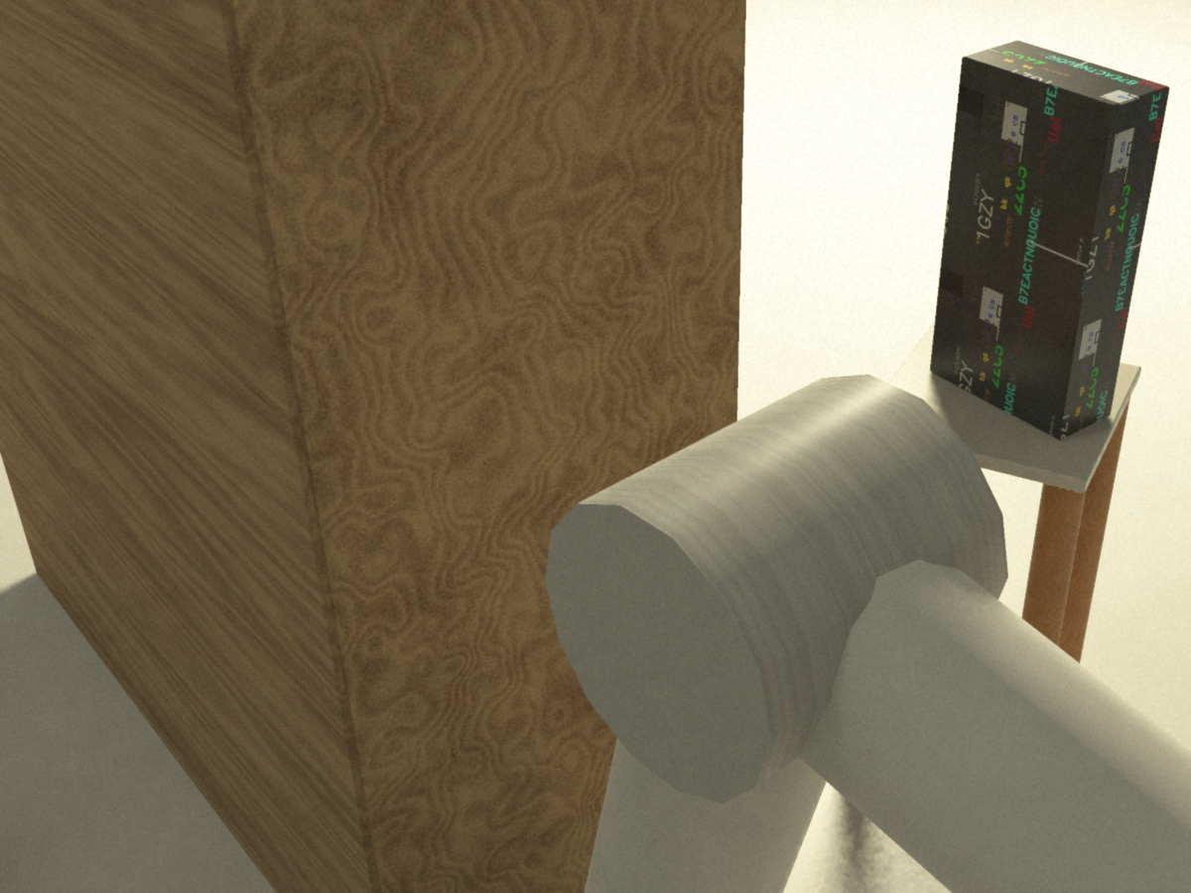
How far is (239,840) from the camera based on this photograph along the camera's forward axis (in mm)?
856

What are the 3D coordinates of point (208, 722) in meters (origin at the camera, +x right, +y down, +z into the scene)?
(-0.212, 0.152, 0.811)

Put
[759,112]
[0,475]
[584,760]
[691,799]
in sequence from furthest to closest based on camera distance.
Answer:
[759,112]
[0,475]
[584,760]
[691,799]

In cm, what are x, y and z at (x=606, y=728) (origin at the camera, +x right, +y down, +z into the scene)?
(0.6, 13.8, 72.4)

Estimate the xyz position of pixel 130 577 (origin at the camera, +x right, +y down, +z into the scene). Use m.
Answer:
(-0.264, 0.075, 0.838)

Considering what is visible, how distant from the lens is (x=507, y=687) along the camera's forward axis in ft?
2.182

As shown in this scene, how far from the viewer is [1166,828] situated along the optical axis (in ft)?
1.118

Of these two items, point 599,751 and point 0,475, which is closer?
point 599,751

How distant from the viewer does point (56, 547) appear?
0.987 m

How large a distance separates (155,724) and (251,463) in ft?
1.341

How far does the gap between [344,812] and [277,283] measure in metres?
0.267

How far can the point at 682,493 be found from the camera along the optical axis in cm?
37.3

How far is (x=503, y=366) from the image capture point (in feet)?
1.911

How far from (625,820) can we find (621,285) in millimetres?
230

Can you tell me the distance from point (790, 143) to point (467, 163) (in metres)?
1.264

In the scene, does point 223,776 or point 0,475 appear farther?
point 0,475

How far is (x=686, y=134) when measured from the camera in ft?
1.938

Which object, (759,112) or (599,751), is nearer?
(599,751)

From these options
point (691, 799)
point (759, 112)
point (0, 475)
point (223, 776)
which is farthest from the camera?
point (759, 112)

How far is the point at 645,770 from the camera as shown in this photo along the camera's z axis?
441mm

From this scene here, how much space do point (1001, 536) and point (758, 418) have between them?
0.073 meters

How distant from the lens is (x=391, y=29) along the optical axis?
19.26 inches

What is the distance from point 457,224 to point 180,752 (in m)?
0.494
